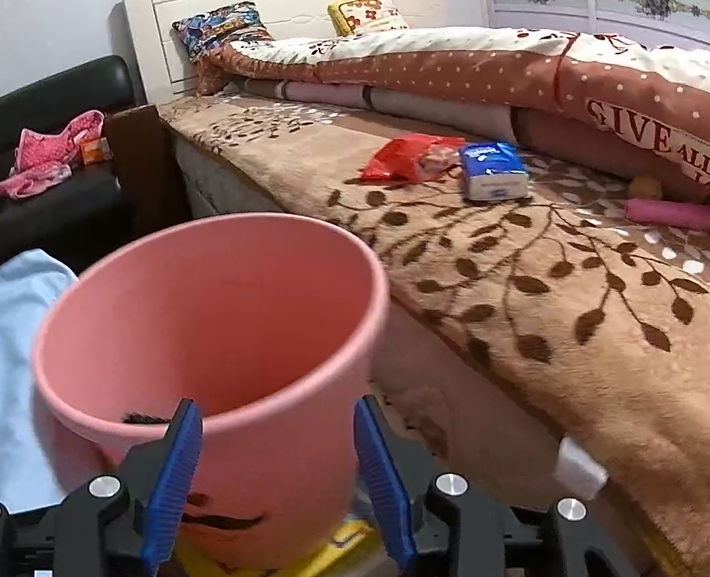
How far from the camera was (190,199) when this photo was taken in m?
1.265

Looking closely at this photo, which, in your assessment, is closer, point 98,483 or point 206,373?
point 98,483

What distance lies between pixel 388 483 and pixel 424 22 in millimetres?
2590

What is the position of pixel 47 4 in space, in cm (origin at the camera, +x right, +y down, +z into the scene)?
(-127.8, -131.7, 113.7)

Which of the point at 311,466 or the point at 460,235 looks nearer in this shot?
the point at 311,466

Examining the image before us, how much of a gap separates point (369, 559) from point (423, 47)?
0.624 meters

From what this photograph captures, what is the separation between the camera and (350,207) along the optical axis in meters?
0.393

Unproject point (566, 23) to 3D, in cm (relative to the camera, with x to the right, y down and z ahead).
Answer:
(140.1, -161.9, 195.6)

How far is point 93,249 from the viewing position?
114.8 centimetres

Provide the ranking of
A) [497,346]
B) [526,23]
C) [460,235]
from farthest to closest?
[526,23] > [460,235] > [497,346]

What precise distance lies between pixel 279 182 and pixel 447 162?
0.211 meters

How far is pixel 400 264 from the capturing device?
1.063ft

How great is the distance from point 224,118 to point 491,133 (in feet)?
2.142

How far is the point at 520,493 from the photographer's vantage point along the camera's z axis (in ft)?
0.872

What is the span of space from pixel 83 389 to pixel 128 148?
113.1 centimetres

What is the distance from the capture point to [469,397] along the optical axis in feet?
0.951

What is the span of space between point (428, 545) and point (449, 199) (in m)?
0.328

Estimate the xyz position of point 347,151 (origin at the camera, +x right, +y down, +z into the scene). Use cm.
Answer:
(-0.5, -17.4, 50.9)

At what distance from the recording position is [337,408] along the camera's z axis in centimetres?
19.0

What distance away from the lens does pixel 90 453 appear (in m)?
0.196

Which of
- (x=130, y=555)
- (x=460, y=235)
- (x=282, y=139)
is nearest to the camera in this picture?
(x=130, y=555)

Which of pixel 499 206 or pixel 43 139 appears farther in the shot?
pixel 43 139

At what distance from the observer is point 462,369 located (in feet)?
0.928
